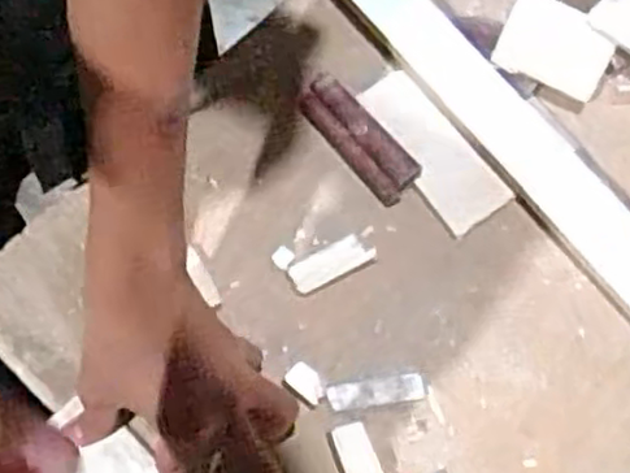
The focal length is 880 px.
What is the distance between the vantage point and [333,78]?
63.4cm

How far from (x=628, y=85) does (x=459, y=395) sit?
0.273 meters

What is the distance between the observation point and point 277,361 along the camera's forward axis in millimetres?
576

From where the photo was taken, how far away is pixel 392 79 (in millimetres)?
643

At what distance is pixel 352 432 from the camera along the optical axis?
55.2 cm

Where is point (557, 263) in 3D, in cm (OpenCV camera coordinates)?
(16.7, 1.8, 61.0)

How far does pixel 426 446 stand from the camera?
1.835ft

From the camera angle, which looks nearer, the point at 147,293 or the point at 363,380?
the point at 147,293

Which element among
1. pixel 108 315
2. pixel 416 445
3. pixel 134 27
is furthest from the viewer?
pixel 416 445

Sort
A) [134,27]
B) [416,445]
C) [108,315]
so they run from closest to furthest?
[134,27] → [108,315] → [416,445]

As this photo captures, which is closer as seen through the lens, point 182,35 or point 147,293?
point 182,35

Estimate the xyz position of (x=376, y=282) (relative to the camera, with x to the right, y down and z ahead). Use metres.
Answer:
(0.041, 0.031, 0.596)

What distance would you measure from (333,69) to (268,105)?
5.5 centimetres

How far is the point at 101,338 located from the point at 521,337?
11.20 inches

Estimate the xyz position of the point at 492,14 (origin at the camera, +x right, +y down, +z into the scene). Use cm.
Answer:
(13.6, -17.0, 67.8)

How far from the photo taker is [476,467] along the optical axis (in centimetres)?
55.8

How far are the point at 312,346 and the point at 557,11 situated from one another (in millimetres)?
320

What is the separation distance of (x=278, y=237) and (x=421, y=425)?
157 millimetres

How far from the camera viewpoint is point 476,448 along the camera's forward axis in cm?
56.3

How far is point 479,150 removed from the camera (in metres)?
0.632

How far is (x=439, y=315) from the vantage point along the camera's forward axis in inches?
23.44

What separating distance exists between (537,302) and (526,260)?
0.098 ft
